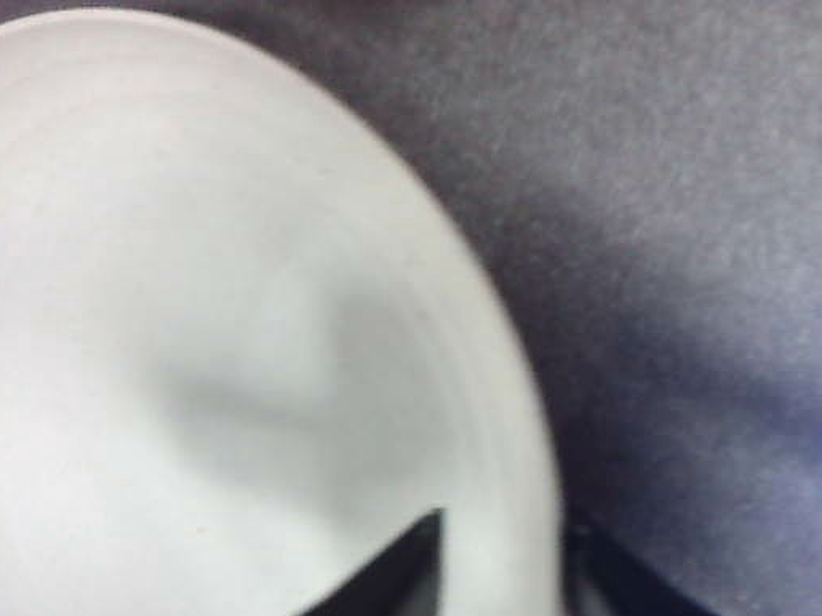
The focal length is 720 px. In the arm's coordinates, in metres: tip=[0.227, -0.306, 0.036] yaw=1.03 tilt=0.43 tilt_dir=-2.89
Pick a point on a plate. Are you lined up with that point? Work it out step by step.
Plate: pixel (255, 360)
Where the gripper would land: (521, 516)
Error right in the image ≈ -0.061 m
Error up in the image ≈ 0.031 m
Image right, in the arm's axes = (cos(yaw), sin(yaw)) = (cos(1.03), sin(1.03)) = (0.515, 0.857)
Image up, in the arm's axes = (-sin(yaw), cos(yaw)) = (-0.857, 0.515)
Move = error right × image right + error up × image up = -0.061 × (0.515, 0.857) + 0.031 × (-0.857, 0.515) = (-0.058, -0.036) m
Target = tip + move = (0.227, -0.306) + (-0.058, -0.036) = (0.169, -0.342) m
Distance to move = √((-0.058)² + (-0.036)²) = 0.068 m
Lined up (within 0.02 m)? 0.068 ≥ 0.02, so no
